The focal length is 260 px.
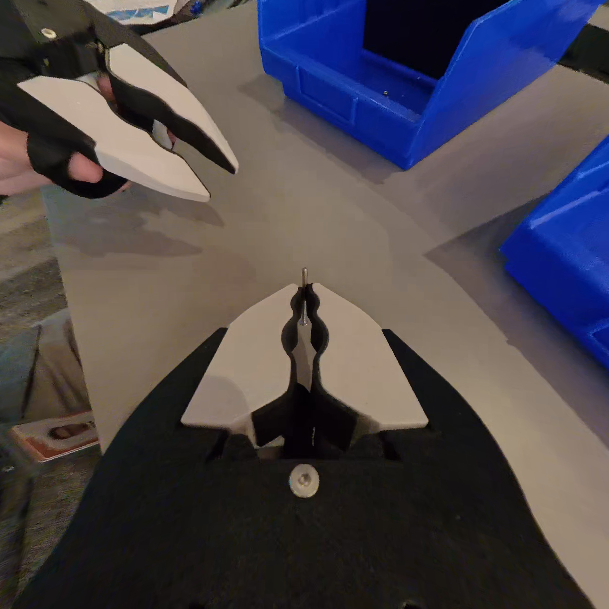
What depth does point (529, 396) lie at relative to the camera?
154 millimetres

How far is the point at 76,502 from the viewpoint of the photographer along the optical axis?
21.8 centimetres

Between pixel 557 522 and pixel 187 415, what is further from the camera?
pixel 557 522

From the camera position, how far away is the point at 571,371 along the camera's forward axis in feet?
0.520

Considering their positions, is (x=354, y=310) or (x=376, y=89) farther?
(x=376, y=89)

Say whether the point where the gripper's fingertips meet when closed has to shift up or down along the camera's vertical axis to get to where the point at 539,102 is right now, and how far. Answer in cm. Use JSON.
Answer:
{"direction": "up", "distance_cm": 21.0}

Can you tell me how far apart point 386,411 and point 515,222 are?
22.9 centimetres

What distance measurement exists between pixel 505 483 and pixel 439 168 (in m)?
0.264

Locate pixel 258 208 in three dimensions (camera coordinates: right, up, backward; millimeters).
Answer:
(-42, 87, -231)

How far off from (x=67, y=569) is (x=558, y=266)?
0.213 m

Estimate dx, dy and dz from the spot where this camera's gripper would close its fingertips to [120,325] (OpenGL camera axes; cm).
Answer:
(-13.5, -2.4, -4.2)

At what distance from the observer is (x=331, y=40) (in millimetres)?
298

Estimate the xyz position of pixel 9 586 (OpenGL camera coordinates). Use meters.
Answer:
(-0.207, -0.198, -0.180)

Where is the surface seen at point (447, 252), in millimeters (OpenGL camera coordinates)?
(112, 40, -201)

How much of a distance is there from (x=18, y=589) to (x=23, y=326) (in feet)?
4.005

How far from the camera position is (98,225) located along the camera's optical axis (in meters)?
0.231

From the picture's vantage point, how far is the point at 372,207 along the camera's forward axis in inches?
8.83

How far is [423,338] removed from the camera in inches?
6.79

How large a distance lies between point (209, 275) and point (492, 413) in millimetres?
212

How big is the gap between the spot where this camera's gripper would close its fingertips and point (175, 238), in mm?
143

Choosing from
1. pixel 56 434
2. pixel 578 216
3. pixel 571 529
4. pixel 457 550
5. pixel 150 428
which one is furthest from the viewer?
pixel 56 434

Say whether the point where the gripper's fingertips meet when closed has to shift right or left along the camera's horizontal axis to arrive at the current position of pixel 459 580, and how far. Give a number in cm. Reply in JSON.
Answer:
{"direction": "right", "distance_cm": 2.4}

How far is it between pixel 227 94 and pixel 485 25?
27.5cm

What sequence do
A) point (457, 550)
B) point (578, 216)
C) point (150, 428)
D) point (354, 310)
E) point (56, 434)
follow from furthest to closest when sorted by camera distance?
1. point (56, 434)
2. point (578, 216)
3. point (354, 310)
4. point (150, 428)
5. point (457, 550)

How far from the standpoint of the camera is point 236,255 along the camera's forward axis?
0.210 meters

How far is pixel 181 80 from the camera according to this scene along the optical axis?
0.163m

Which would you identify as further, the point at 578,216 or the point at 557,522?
the point at 578,216
